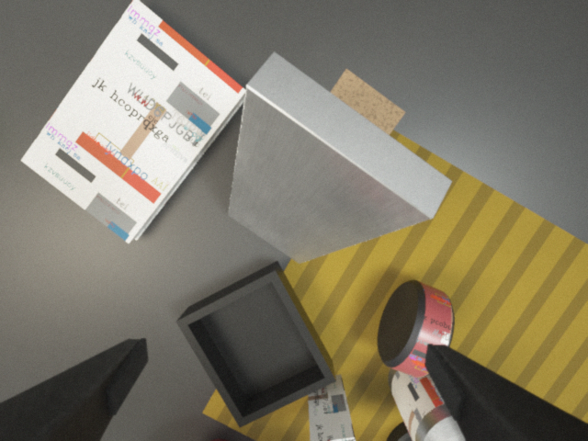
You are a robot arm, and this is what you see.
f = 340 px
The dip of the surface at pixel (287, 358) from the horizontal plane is 0°.
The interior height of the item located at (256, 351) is 1.2 in.
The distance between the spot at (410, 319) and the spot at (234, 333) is 7.1 in.
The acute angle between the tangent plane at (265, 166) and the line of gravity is 23°.
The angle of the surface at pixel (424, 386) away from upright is 0°.
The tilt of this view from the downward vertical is 7°.
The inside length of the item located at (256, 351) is 4.4 in.
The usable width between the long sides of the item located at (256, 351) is 3.7 in.
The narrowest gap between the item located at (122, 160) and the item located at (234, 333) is 3.5 in.
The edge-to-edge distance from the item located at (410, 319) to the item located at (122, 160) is 9.4 in.
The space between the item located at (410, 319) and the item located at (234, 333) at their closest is 2.0 in.
